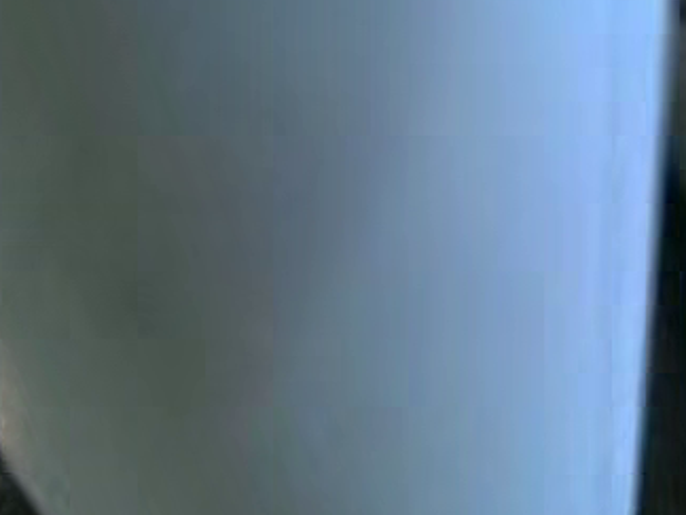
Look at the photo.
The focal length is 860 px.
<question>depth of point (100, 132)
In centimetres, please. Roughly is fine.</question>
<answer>5 cm from the camera.</answer>
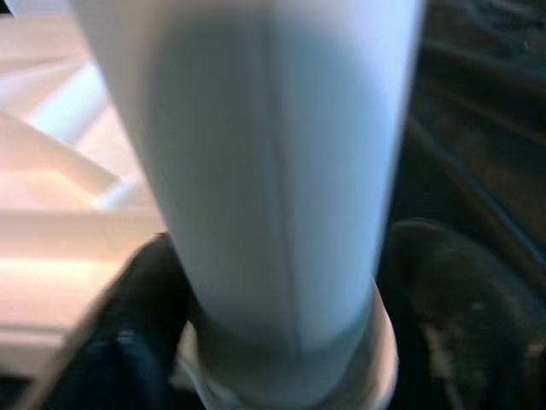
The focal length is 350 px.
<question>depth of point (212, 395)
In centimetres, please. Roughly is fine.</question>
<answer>7 cm from the camera.</answer>
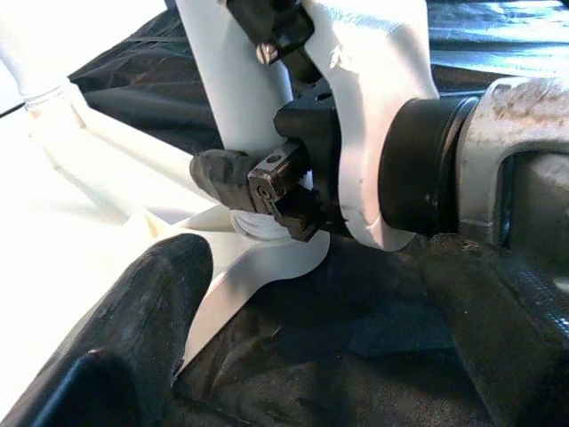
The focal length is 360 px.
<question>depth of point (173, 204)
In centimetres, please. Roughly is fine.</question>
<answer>22 cm from the camera.</answer>
